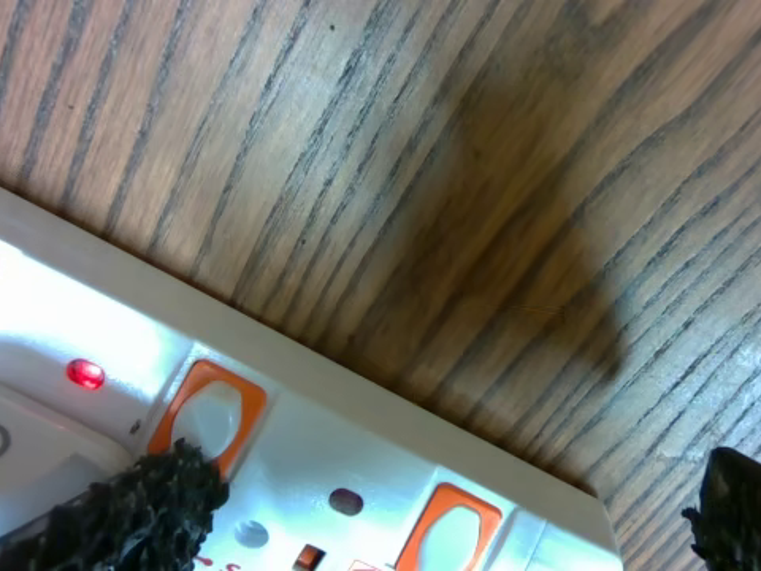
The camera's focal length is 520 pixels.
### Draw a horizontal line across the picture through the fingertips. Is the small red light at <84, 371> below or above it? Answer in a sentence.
The small red light at <84, 371> appears above the fingertips in the picture.

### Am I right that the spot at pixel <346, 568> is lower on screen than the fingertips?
Yes.

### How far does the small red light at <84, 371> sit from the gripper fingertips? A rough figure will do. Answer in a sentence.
Distance from the claw tips to the small red light at <84, 371> is estimated at 7cm.

